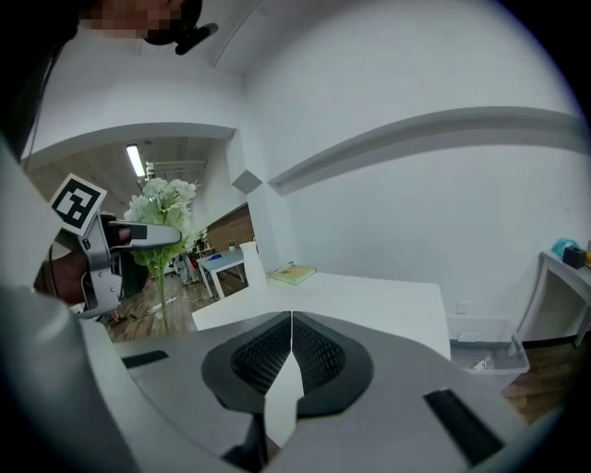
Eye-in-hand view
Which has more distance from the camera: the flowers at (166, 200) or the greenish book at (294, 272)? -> the greenish book
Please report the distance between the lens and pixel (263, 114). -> approximately 1.07 m
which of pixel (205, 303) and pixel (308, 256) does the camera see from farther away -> pixel (205, 303)
